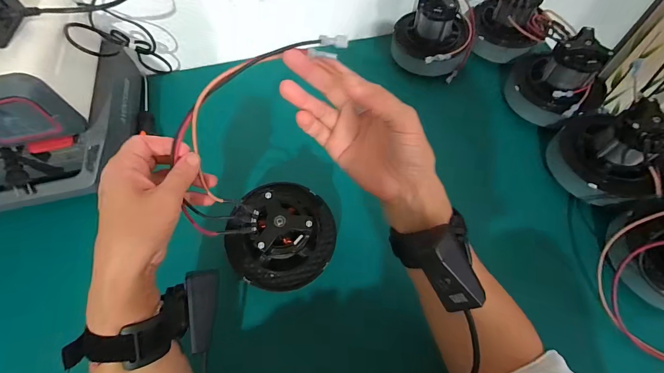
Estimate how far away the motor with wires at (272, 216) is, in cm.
30.7
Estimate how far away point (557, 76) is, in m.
0.407
